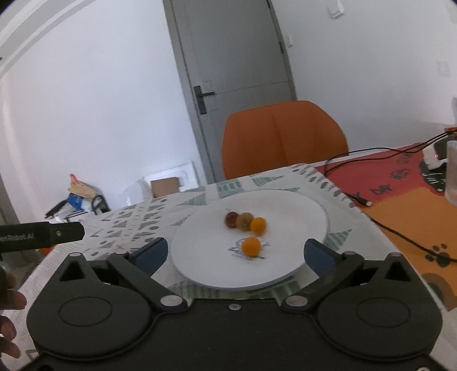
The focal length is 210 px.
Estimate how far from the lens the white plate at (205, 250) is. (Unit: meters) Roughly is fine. 0.29 meters
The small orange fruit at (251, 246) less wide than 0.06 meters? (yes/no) yes
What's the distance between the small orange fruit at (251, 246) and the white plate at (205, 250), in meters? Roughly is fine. 0.07 meters
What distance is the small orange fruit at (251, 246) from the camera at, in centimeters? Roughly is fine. 26 centimeters
